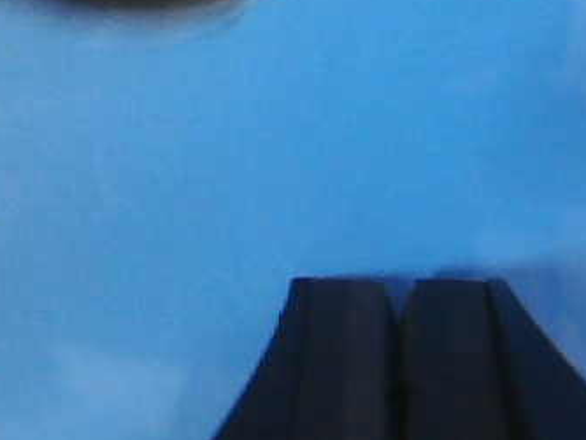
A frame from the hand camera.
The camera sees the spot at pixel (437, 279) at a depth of 0.12 m.
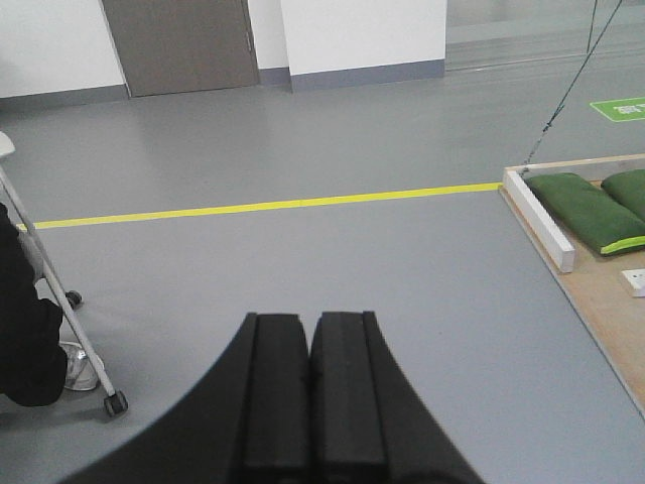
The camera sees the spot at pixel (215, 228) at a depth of 1.90 m.
